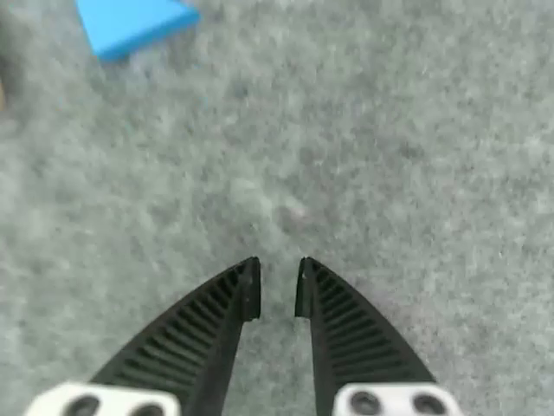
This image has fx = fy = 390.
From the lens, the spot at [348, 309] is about 107 mm away.
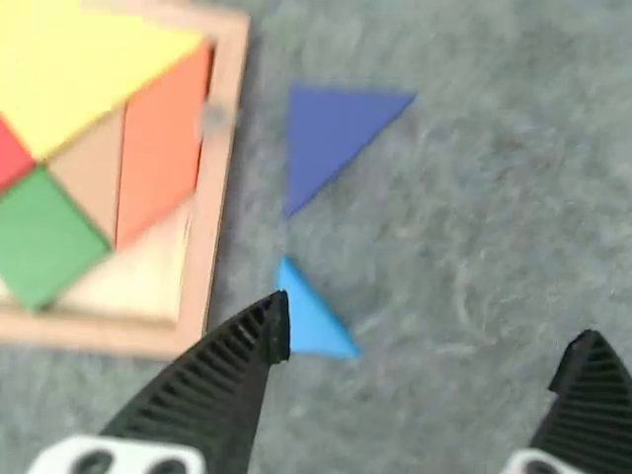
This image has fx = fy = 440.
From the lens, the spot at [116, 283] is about 173 mm away.
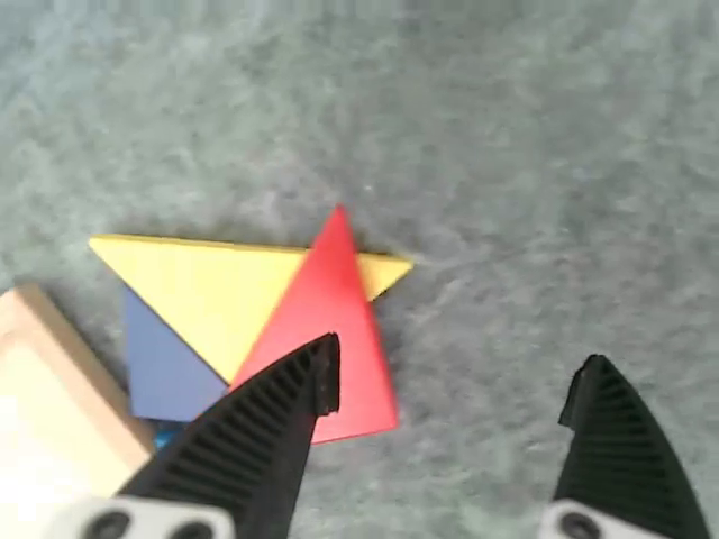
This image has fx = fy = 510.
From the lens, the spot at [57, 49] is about 157 mm away.
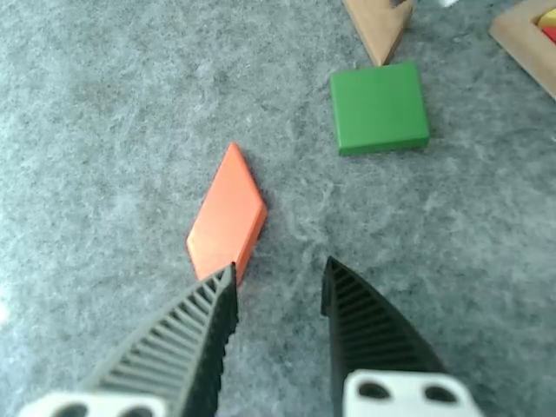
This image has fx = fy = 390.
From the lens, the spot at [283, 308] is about 141 mm away.
